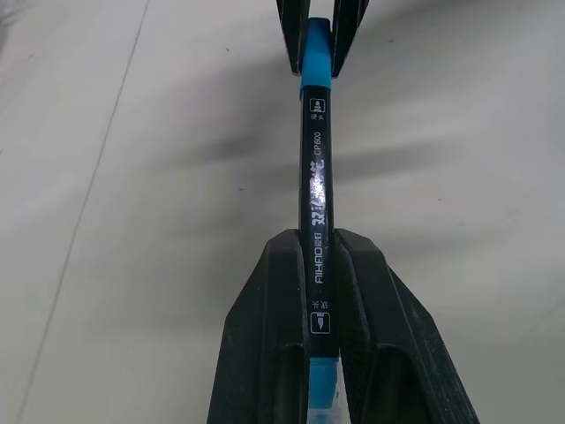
Q1. The spot at (345, 326) — depth? Use a full sentence.
A1. Relative to the camera, the spot at (345, 326) sits at a depth of 7.3 cm.

Q2. Estimate the real-world distance between the marker at (315, 169) and the spot at (241, 59). Use a full sentence.
A2. The distance separating the marker at (315, 169) and the spot at (241, 59) is roughly 16.5 cm.

Q3. How much is the distance from the spot at (345, 326) to the spot at (196, 206)? Use a full sentence.
A3. From the spot at (345, 326) to the spot at (196, 206) it is 13.2 cm.

Q4. Estimate the distance that separates the spot at (304, 387) and the spot at (504, 242). Use a full sentence.
A4. The distance of the spot at (304, 387) from the spot at (504, 242) is about 11.0 cm.

Q5. In this picture, how far from the camera is the marker at (315, 169)? Use a full sentence.
A5. The distance from the camera to the marker at (315, 169) comes out to 10.0 cm.

